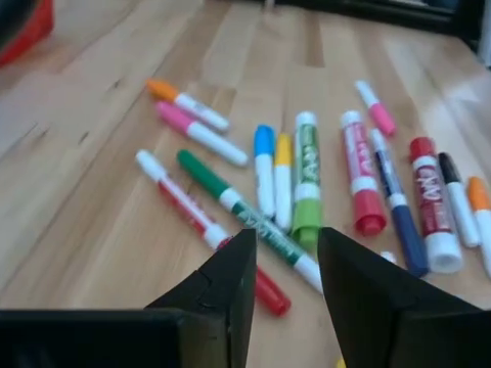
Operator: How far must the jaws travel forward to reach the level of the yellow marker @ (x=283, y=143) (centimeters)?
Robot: 13.7 cm
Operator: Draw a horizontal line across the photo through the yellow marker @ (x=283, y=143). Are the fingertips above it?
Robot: no
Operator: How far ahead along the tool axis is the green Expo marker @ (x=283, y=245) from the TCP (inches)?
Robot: 2.3 in
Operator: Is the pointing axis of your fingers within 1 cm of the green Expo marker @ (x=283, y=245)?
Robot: no
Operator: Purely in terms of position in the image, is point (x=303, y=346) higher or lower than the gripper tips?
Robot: lower
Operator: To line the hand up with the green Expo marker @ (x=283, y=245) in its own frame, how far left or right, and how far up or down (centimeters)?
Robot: 0.2 cm right and 3.4 cm down
